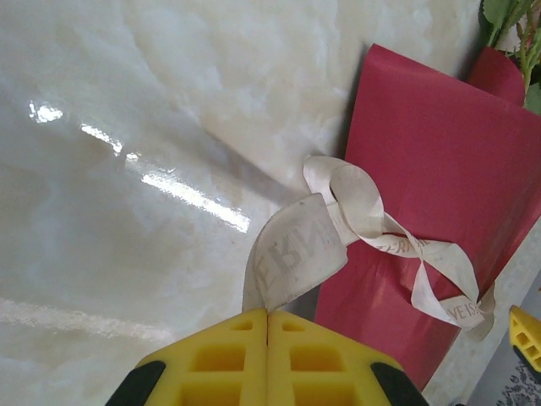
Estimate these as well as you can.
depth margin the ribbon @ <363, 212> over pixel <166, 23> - 7.1 centimeters
